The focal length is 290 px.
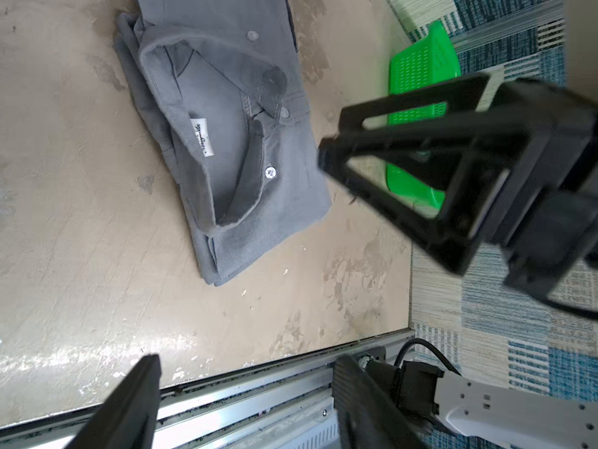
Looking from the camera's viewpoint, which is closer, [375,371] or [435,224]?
[435,224]

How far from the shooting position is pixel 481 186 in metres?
0.124

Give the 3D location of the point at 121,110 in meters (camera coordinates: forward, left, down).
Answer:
(0.223, 0.155, -0.093)

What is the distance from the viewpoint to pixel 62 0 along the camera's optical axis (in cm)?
18.3

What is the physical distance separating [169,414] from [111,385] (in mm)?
71

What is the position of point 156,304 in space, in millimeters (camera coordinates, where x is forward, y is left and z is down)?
(255, 135, 71)

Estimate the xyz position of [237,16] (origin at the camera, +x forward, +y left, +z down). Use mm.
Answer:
(266, 61, -193)

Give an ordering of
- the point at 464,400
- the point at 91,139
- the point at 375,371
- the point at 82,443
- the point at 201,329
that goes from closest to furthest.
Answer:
the point at 82,443, the point at 91,139, the point at 201,329, the point at 464,400, the point at 375,371

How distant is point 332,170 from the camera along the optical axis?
148 millimetres

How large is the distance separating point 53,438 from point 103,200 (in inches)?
6.77

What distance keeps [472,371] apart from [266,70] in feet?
2.605

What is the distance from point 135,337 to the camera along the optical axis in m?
0.240

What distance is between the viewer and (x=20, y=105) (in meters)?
0.167

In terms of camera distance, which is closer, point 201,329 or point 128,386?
point 128,386

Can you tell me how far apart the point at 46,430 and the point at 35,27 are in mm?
281

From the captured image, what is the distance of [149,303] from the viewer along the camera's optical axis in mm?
249

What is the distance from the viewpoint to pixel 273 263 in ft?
1.268

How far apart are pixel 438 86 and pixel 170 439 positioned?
351 mm

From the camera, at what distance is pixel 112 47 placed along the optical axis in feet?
0.706

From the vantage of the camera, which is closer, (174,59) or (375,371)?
(174,59)

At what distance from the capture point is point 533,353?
28.11 inches

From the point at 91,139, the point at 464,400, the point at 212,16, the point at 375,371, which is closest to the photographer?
the point at 91,139

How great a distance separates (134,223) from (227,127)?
0.125m
